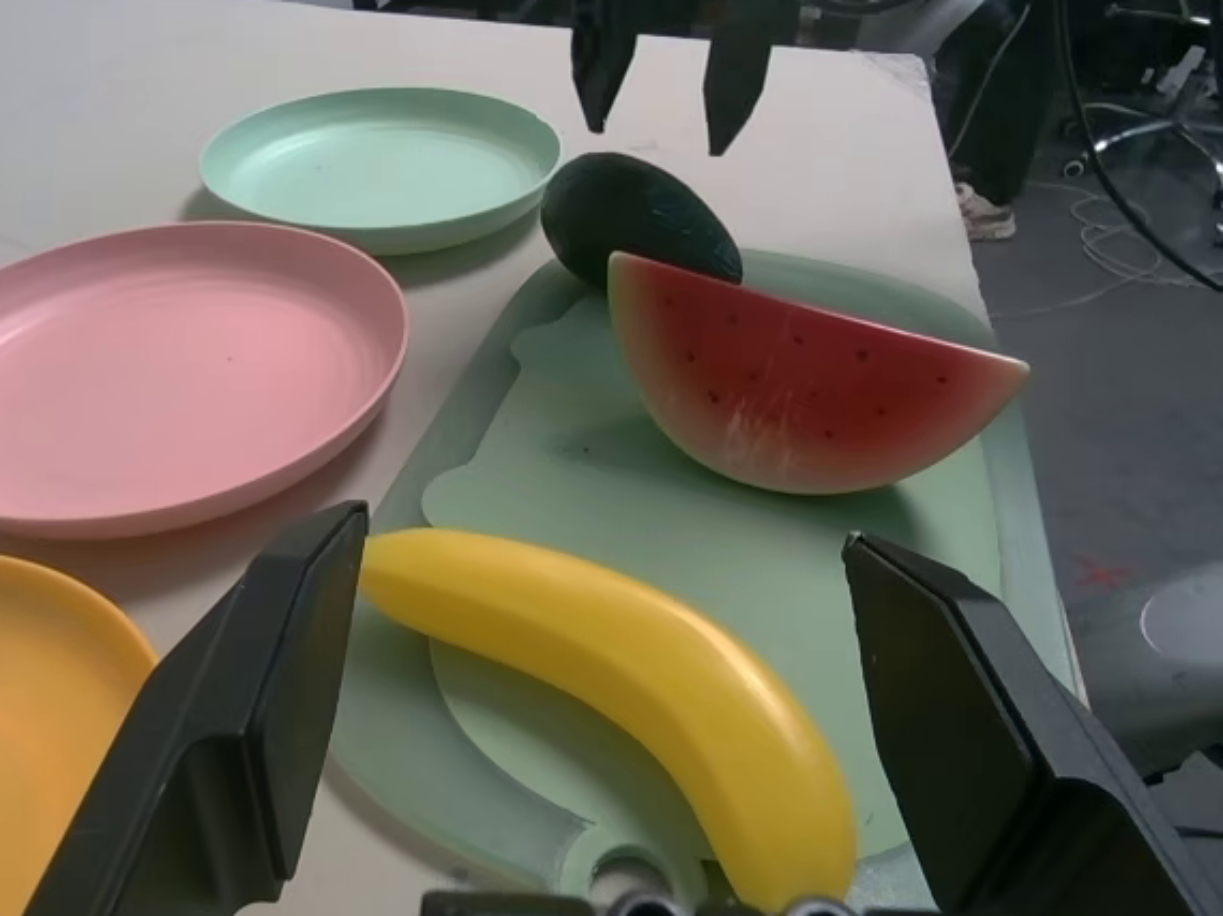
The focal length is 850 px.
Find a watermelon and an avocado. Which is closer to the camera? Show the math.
Watermelon: pixel (797, 397), depth ≈ 25.9 cm
Avocado: pixel (610, 200), depth ≈ 34.0 cm
Depths: 25.9 < 34.0
Answer: watermelon
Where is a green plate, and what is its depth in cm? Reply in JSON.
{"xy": [380, 168], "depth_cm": 48.5}
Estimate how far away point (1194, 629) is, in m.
0.442
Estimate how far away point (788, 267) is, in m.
0.416
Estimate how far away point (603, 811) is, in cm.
20.7
